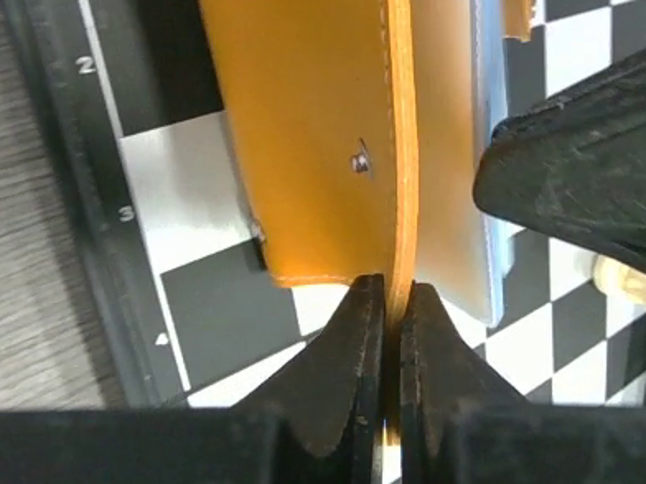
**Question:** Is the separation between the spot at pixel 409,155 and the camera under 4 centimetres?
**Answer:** No.

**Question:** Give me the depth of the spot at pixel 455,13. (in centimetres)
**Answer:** Maybe 11.8 centimetres.

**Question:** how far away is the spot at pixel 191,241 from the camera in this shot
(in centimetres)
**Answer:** 18.4 centimetres from the camera.

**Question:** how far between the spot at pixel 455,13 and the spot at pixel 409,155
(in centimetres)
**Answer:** Straight line: 2.9 centimetres.

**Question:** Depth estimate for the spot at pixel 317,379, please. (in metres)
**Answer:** 0.091 metres from the camera.

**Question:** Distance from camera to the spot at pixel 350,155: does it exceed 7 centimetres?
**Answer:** Yes.

